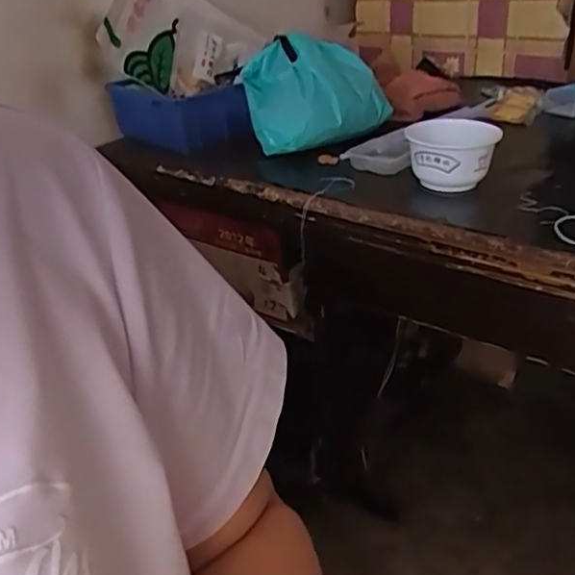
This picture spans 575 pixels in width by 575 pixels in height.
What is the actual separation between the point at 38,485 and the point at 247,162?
72.3 cm

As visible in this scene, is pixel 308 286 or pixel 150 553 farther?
pixel 308 286

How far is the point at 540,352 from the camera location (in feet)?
2.236

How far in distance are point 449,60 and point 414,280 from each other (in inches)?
26.47

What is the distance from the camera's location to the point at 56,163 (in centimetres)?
19.8

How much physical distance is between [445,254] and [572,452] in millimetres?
930

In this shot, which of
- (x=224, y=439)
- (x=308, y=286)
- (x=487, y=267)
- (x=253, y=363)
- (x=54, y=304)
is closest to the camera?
(x=54, y=304)

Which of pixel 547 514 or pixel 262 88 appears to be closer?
pixel 262 88

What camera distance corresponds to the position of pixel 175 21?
3.114 ft

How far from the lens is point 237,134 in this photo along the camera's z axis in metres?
0.871

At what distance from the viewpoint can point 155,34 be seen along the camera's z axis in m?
0.963

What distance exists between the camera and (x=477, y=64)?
3.785 feet

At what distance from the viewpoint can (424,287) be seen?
2.343ft

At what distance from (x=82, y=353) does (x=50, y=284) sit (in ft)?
0.077

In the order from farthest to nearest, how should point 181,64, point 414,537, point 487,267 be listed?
point 414,537, point 181,64, point 487,267

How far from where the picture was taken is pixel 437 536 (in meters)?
1.194

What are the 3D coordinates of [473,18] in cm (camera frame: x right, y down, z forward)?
(32.6, -47.0, 107.2)

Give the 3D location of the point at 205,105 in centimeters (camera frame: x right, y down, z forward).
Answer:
(-12.0, -26.6, 90.0)

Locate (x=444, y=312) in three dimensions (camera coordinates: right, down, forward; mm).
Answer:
(188, 29, 728)

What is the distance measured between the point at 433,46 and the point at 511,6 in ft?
0.561

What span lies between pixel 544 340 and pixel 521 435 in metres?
0.768

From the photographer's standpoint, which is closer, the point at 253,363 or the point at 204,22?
the point at 253,363

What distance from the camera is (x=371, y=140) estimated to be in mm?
850
